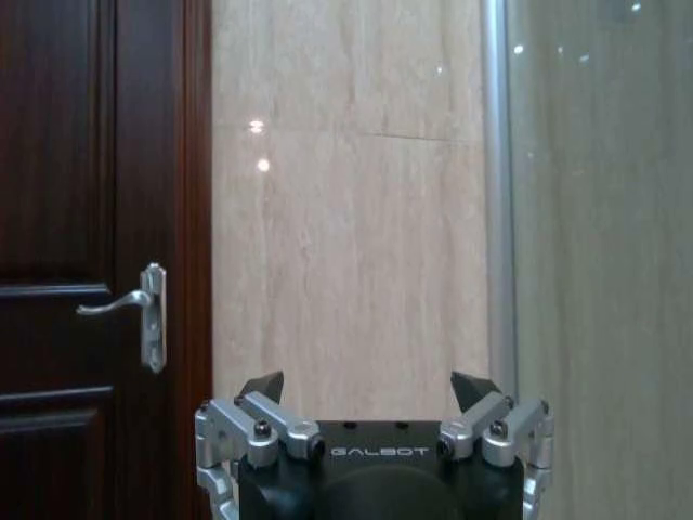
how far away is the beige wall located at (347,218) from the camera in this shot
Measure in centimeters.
Around 62.4 cm.
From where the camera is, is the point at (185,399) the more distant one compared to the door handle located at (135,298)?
No.
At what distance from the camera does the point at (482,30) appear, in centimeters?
Around 69.1 cm.
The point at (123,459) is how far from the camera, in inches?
Around 24.8 in.
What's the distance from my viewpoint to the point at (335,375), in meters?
Around 0.611 m.
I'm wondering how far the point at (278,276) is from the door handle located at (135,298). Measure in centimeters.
Around 26.7 cm.
